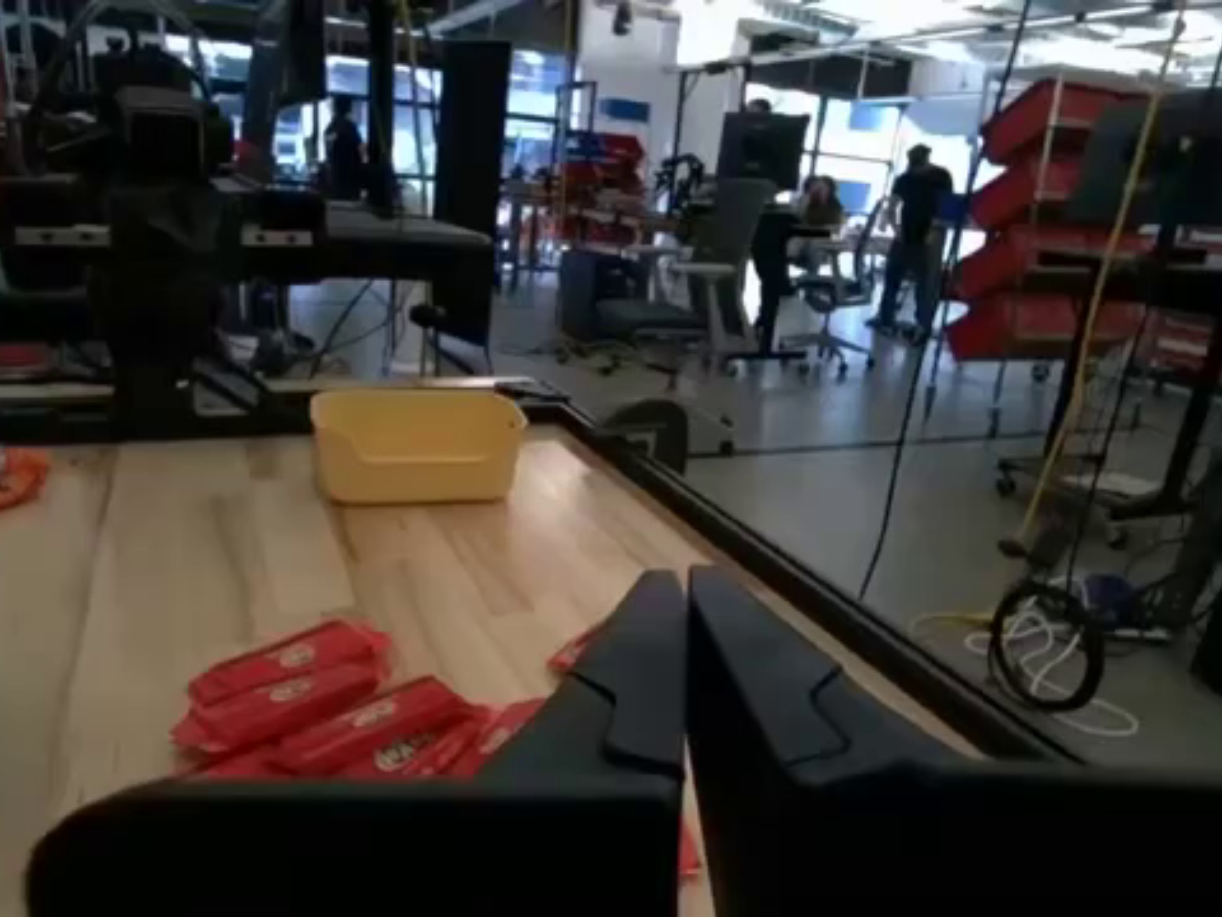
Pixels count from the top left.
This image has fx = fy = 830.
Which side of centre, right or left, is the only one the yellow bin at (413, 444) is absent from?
right

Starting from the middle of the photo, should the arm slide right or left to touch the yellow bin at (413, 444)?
left

